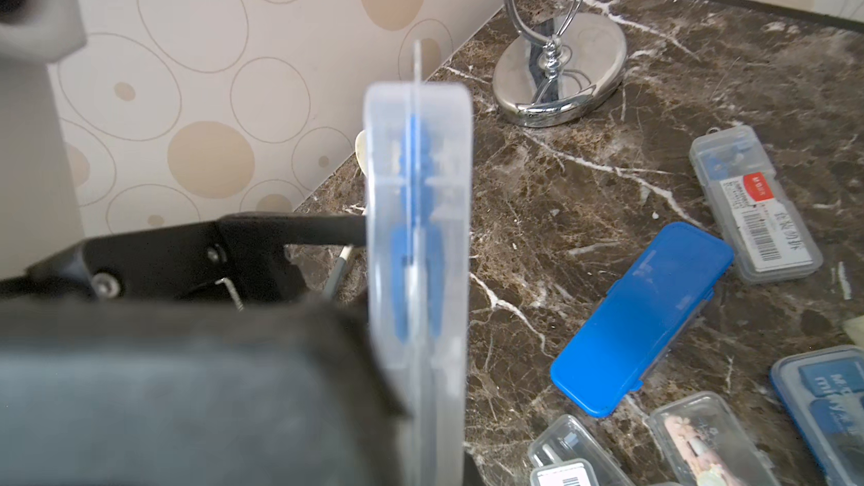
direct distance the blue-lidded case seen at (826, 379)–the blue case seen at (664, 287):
9.5 cm
